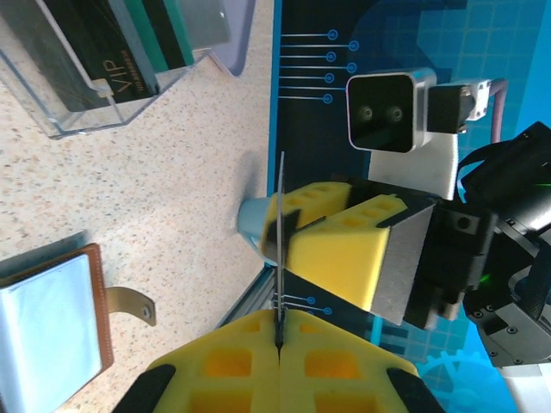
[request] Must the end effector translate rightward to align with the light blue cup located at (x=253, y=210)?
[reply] no
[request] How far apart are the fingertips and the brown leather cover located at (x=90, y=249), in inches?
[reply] The brown leather cover located at (x=90, y=249) is 7.5 in away.
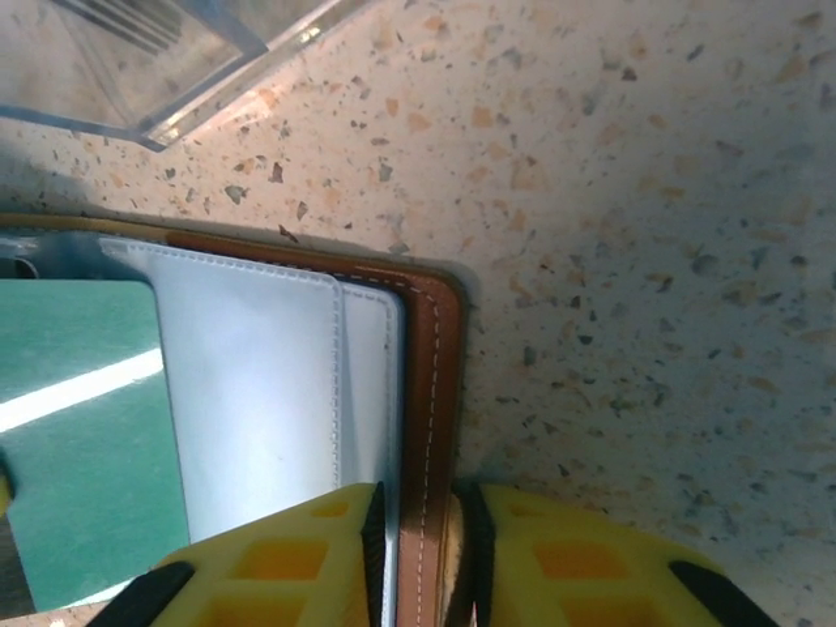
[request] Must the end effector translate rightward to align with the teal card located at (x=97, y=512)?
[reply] no
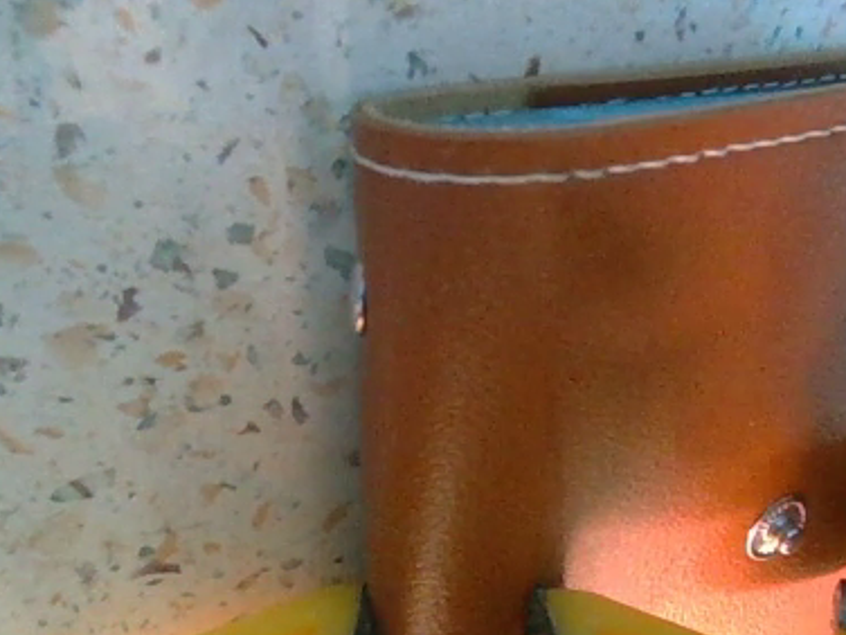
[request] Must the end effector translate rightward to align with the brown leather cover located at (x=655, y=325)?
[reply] yes
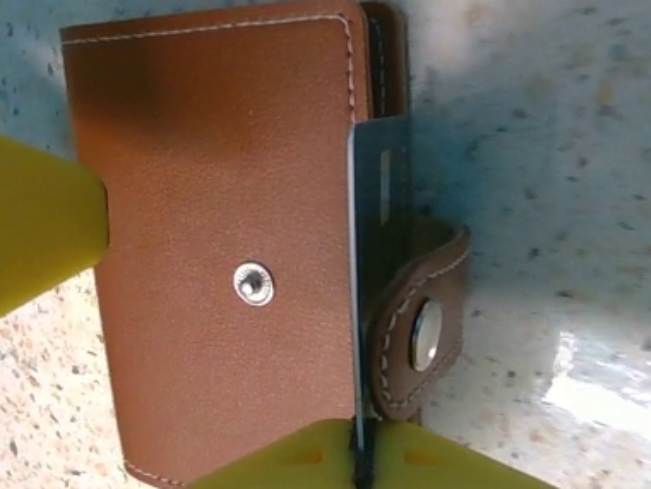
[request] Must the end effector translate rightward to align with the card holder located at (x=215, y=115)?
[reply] no
